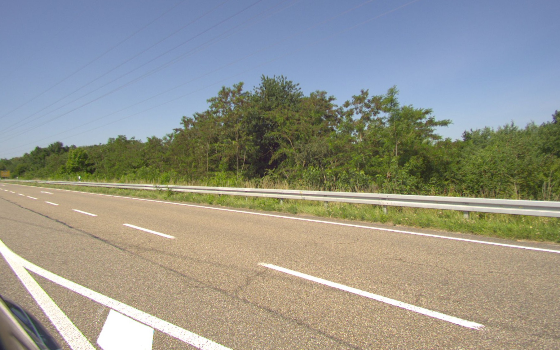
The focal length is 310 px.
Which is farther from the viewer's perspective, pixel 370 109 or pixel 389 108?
pixel 370 109

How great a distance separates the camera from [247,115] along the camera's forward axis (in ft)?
94.5

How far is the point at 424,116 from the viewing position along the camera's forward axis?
16.7 m

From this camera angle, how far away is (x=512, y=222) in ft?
22.1

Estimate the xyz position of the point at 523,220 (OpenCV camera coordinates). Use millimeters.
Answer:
(6013, 1087, 7709)

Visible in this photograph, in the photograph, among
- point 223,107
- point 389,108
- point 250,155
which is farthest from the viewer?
point 250,155

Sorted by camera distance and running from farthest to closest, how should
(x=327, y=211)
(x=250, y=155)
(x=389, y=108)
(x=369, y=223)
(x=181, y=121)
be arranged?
(x=181, y=121) → (x=250, y=155) → (x=389, y=108) → (x=327, y=211) → (x=369, y=223)

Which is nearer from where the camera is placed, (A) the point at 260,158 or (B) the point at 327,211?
(B) the point at 327,211

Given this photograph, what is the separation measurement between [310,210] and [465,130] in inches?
2039

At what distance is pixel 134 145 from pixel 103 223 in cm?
4315

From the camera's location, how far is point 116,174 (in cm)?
3884

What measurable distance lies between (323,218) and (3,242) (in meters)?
7.94

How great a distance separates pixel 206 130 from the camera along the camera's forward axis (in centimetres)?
2953

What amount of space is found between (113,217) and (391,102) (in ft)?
42.6

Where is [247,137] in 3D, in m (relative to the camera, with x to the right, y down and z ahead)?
(-3.32, -3.73, 31.26)

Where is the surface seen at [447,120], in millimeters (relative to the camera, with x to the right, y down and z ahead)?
(9042, -2863, 16810)

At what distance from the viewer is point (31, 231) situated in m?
8.21

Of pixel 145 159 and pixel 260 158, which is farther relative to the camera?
pixel 145 159

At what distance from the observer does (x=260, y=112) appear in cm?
2701

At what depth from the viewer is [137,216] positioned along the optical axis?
1093 cm

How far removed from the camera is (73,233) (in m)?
7.75

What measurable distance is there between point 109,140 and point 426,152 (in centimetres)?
5067

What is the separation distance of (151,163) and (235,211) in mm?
28877
